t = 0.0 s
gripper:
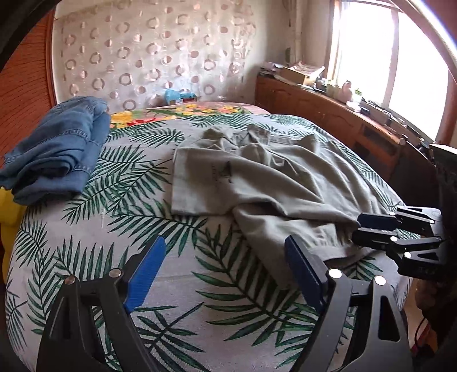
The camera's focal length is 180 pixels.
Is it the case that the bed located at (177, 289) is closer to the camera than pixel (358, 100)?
yes
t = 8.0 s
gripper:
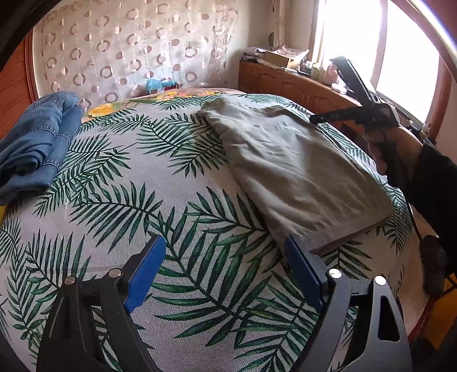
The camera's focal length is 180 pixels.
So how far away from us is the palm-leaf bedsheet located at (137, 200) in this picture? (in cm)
15.0
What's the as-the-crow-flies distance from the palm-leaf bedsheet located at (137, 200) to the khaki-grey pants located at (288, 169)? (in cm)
15.6
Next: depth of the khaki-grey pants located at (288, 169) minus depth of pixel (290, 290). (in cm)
7.2
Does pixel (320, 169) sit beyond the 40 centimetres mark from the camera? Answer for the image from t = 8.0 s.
no
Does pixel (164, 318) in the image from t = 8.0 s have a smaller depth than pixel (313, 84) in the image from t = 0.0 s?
yes
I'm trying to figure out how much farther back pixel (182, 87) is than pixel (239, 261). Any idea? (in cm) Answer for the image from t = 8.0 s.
155.8
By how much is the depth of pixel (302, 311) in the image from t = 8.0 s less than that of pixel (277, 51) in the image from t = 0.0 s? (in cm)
152.1
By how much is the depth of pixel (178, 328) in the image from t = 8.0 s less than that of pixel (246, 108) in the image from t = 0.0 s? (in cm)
117.8
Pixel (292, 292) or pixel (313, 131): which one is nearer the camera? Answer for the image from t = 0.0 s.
pixel (292, 292)
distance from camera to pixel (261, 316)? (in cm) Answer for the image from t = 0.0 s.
10.7
